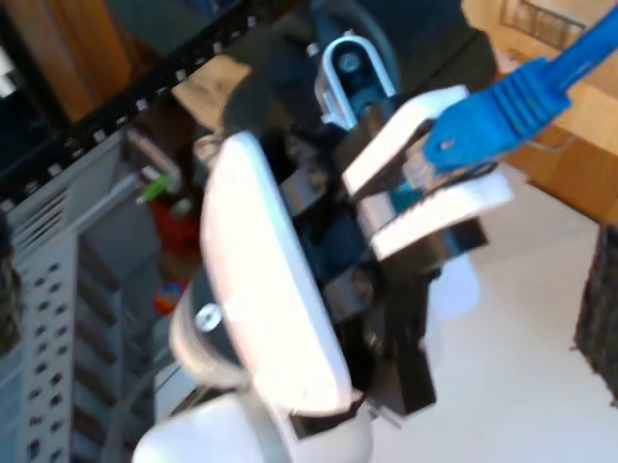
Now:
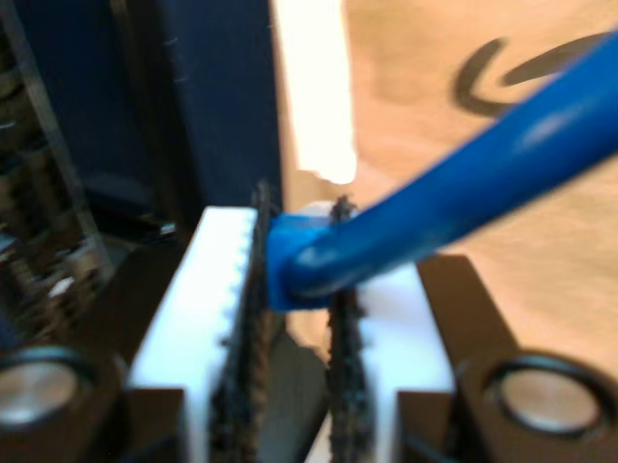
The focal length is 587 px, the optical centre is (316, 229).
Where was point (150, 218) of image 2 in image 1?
out of view
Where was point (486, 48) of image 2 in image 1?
out of view
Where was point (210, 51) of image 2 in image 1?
out of view
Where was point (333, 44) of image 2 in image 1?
out of view
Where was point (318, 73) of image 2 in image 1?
out of view
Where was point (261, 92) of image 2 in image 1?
out of view
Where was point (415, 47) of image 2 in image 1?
out of view
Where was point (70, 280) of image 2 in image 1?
out of view
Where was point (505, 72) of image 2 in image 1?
out of view
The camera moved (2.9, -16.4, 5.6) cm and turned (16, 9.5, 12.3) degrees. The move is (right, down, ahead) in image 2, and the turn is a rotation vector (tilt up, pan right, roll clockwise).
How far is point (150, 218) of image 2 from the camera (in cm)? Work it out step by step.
Same point in image 1: out of view, so can't triangulate
Depth: about 62.6 cm
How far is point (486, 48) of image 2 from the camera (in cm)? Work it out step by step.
Same point in image 1: out of view, so can't triangulate
Depth: about 33.9 cm
